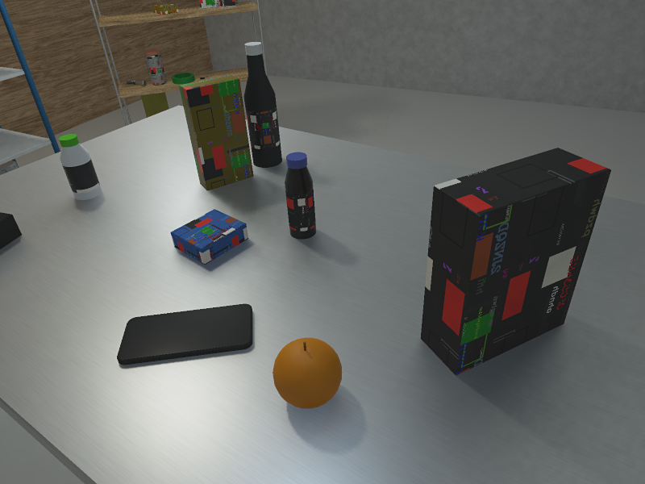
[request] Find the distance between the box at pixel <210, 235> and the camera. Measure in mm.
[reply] Maybe 725 mm.
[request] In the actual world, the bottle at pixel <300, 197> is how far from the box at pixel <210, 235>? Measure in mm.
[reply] ~147 mm
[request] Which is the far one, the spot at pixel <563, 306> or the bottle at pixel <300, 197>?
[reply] Farther: the bottle at pixel <300, 197>
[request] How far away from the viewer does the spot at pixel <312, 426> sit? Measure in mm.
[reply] I'd say 479 mm.
